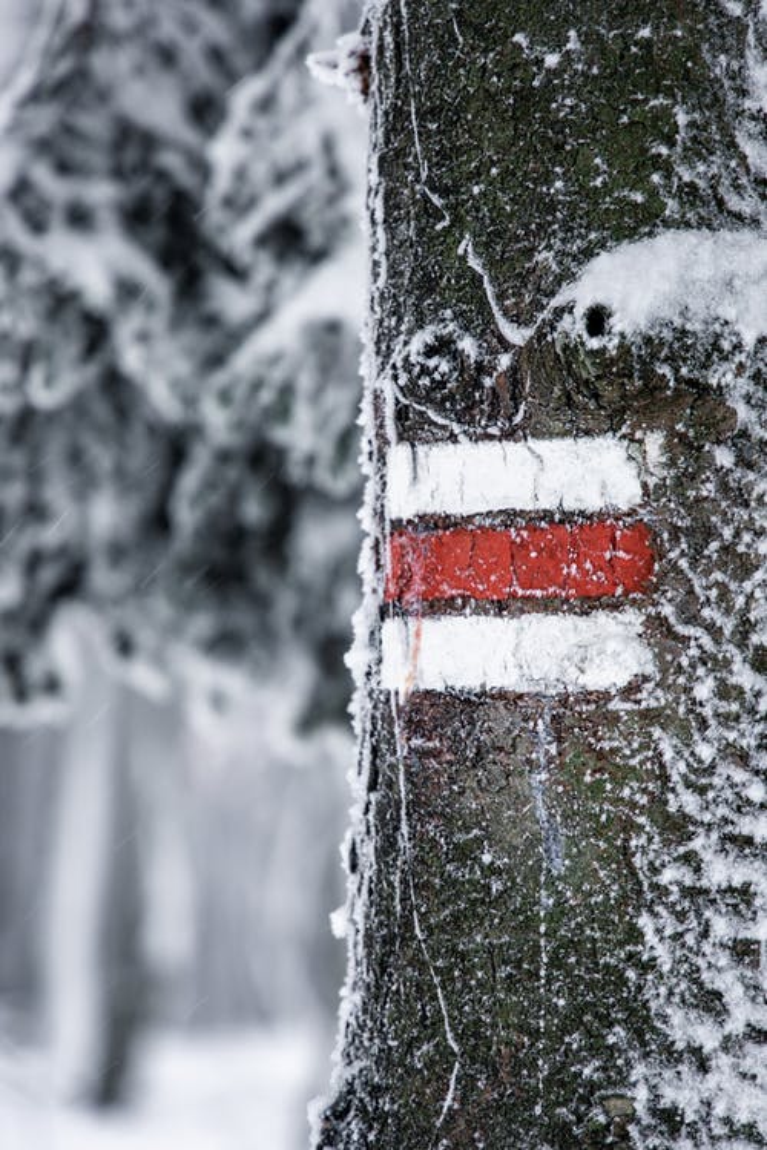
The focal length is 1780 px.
**Quick check: how far is the red stripe marker @ column 520, row 563 from the white stripe paint @ column 516, row 652?**
About 3.4 cm

**Pixel column 396, row 299 is how far from pixel column 651, row 183?**
About 11.1 cm

**What depth does the camera see the white stripe paint @ column 516, row 652 at?**
About 66.8 cm

**Depth estimate for the red stripe marker @ column 520, row 563, please.**
About 66.6 cm

**How far off is pixel column 666, row 733 from pixel column 411, row 713?**
About 10.0 cm

**Compute the depth of pixel column 666, row 733 in camera coordinates.**
About 65.2 cm

